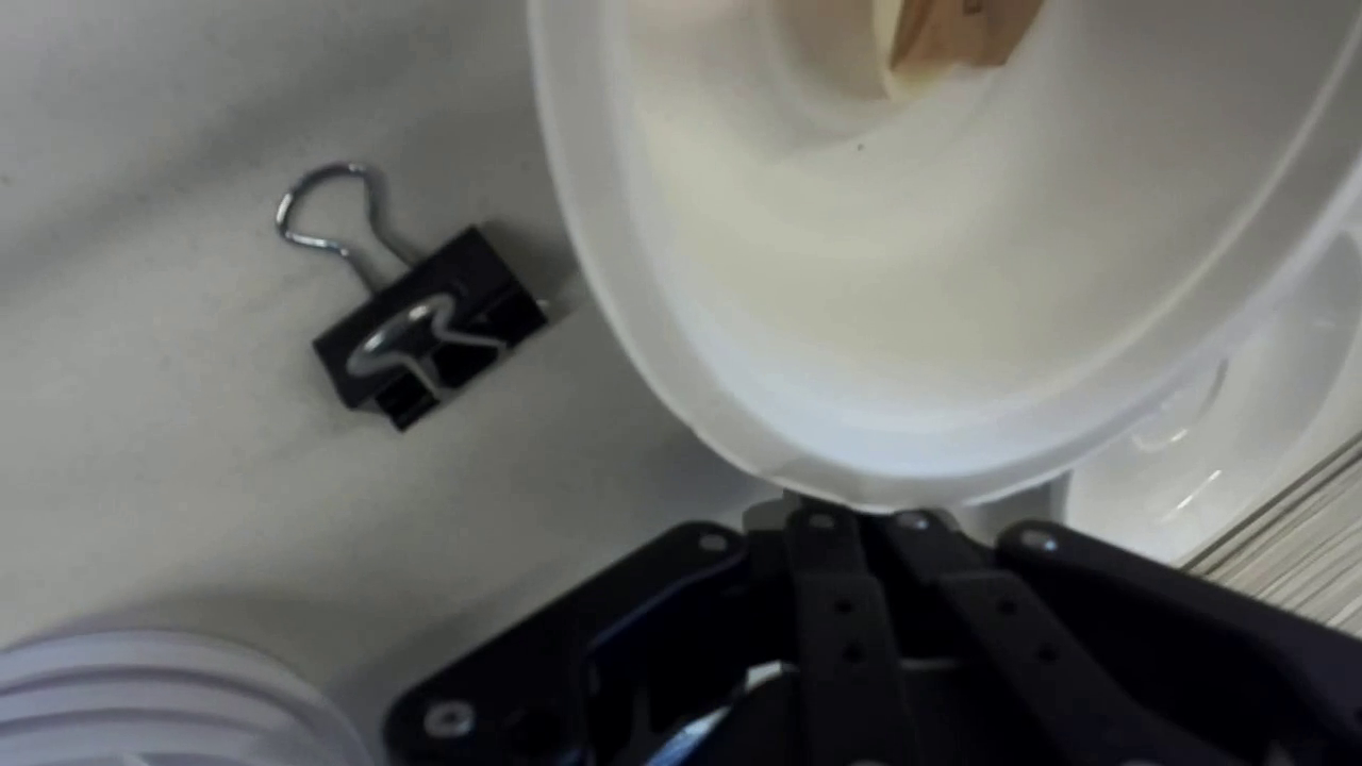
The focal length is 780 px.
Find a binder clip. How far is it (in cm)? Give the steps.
Location: (442, 320)
Edges: (303, 176), (465, 385)
Apparent size = √((465 − 303)² + (385 − 176)²) = 264 px
Real size ≈ 4.0 cm
Distance = focal length × real size / apparent size = 780 × 4.0 / 264 = 11.8 cm
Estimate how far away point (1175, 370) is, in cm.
13.1
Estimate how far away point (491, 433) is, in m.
0.149
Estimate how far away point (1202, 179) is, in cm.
13.4
